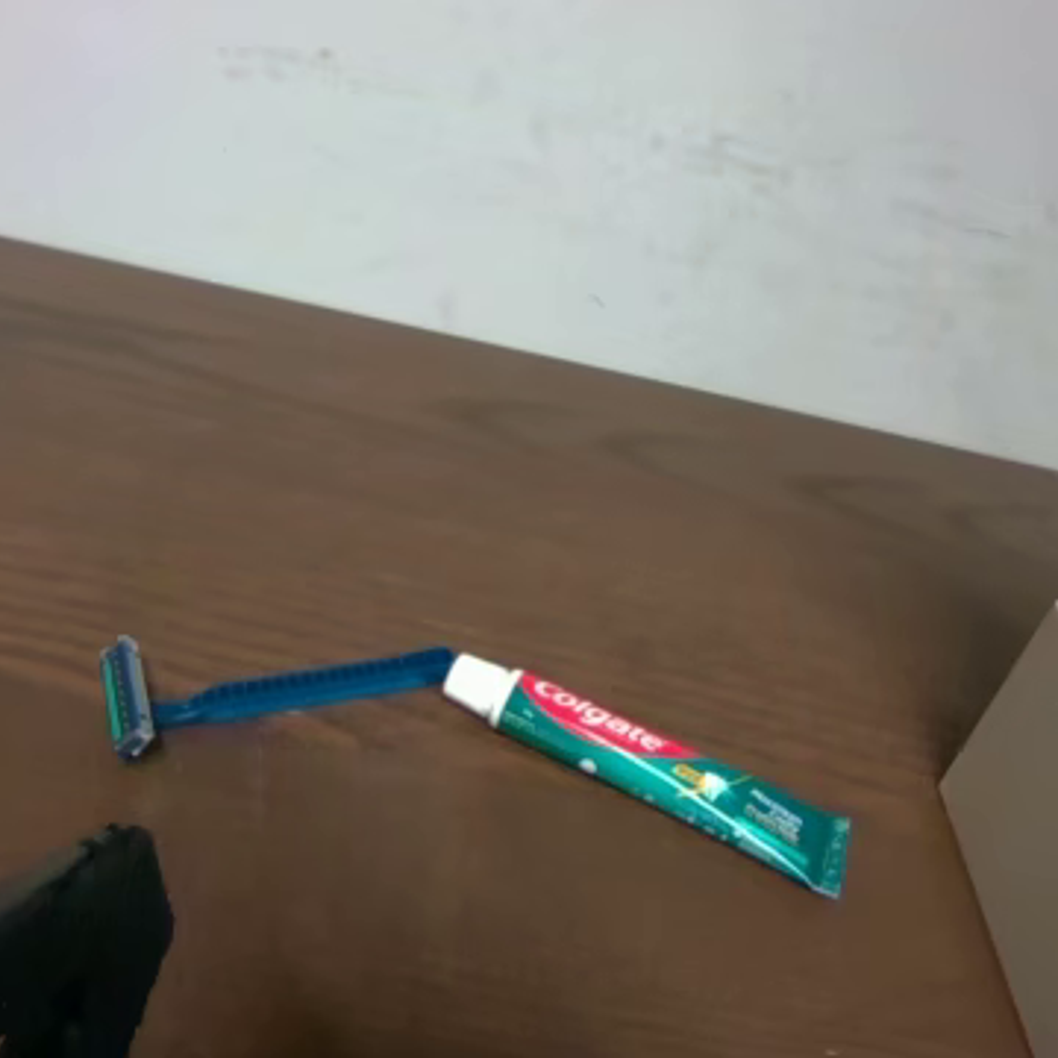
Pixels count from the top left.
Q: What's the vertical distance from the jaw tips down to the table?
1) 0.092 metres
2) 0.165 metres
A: 2
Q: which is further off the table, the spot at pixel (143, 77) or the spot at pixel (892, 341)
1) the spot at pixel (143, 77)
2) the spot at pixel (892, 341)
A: 1
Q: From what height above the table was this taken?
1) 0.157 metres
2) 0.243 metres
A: 2
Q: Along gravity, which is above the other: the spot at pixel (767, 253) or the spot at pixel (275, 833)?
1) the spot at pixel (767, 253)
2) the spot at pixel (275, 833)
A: 1
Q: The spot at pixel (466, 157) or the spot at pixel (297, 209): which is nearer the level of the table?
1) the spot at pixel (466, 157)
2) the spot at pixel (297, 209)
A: 2
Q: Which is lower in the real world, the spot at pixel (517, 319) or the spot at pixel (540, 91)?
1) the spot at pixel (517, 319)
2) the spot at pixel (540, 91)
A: 1
